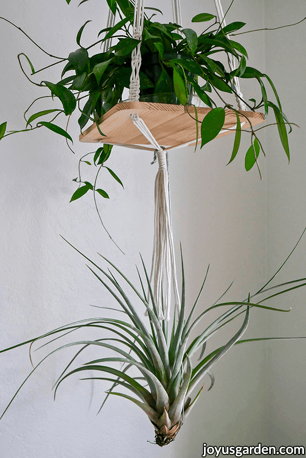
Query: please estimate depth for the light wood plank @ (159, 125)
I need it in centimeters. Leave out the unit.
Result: 85.5
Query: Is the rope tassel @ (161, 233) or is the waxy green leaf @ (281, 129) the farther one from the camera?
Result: rope tassel
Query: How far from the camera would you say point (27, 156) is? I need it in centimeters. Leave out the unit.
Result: 116.9
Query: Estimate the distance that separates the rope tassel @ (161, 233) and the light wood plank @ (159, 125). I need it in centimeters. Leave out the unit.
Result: 17.6
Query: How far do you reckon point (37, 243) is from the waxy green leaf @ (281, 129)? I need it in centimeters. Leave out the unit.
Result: 57.9
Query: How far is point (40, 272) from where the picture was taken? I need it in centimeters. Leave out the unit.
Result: 117.4
